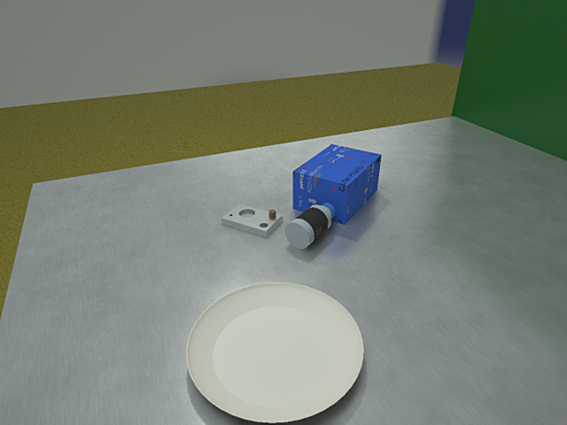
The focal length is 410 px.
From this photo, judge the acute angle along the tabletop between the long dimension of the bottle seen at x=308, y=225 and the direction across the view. 54 degrees
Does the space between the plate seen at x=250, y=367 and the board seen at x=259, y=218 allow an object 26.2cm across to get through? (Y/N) N
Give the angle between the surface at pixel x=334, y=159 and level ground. 0 degrees
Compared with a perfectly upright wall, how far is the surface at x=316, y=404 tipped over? 59 degrees
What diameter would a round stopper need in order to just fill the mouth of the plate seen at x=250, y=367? 21.0cm
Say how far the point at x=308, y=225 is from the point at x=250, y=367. 26.1cm
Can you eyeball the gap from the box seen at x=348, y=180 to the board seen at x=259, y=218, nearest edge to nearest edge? 4.6cm
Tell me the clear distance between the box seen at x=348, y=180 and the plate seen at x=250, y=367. 20.8cm
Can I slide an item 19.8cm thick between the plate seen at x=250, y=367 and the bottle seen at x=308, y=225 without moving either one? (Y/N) N
